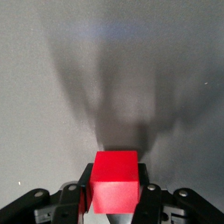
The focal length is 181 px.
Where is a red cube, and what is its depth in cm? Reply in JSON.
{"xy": [114, 182], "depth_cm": 12.2}
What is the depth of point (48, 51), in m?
0.131
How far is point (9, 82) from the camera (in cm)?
14.3
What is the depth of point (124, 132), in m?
0.163
